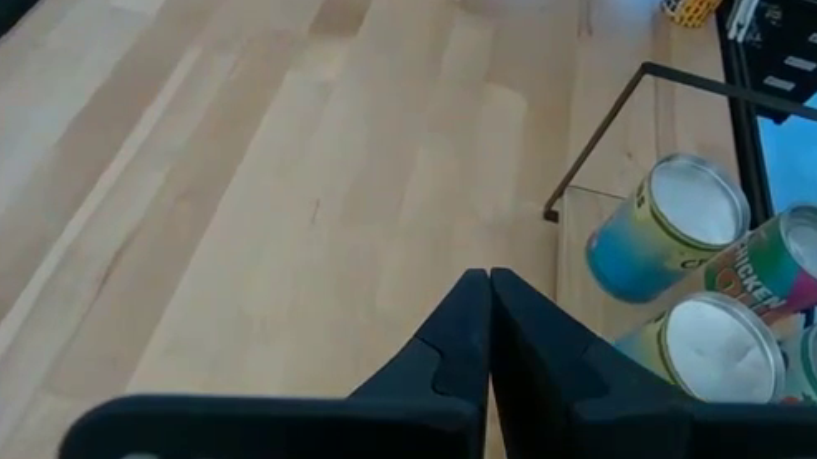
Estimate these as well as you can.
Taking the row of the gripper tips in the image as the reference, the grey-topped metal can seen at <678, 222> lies above it.
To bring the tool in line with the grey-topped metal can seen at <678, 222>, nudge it right.
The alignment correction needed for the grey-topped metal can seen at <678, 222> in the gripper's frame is 5.4 inches to the right and 2.8 inches down.
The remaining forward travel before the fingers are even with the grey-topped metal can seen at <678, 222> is 8.1 inches.
